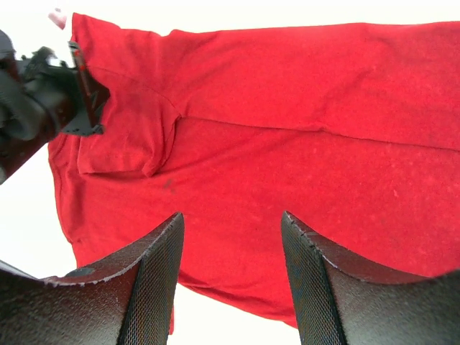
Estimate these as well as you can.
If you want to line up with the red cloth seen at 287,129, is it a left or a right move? right
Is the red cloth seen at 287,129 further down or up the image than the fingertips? up
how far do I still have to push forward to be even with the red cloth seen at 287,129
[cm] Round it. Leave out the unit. 17
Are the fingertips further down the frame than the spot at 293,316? no
